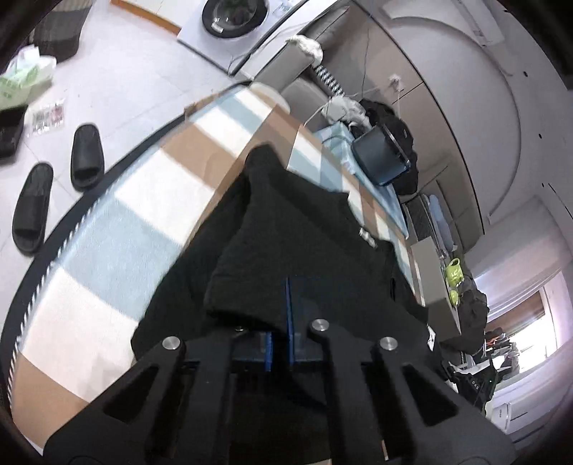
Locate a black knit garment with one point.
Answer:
[294,229]

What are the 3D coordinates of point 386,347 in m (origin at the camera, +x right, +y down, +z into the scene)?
(0.038, 0.044, 0.064)

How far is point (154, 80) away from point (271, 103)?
48.28 inches

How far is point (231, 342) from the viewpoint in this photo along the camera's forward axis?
0.072 metres

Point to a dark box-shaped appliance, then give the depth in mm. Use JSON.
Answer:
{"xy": [381, 157], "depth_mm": 1018}

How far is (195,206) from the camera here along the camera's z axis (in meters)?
0.200

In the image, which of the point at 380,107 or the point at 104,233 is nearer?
the point at 104,233

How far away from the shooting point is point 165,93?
1.060 meters

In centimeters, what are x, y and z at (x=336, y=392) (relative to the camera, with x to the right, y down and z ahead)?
(1.6, 4.8, 4.8)

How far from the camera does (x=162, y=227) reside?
168mm

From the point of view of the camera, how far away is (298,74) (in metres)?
1.524

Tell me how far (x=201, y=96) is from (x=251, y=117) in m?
1.312

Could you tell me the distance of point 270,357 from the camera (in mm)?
67

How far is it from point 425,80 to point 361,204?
227.8cm

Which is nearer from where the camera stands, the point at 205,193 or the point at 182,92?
the point at 205,193

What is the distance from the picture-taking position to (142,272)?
0.458 ft

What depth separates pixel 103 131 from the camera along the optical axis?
0.678 m

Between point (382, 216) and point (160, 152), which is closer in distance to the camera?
point (160, 152)

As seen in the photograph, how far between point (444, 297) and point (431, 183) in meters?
2.192
